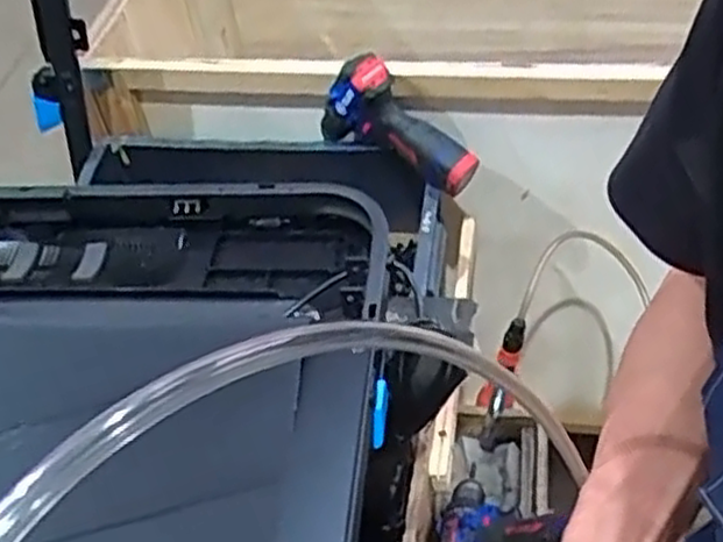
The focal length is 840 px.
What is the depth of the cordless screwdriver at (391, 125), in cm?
105.8
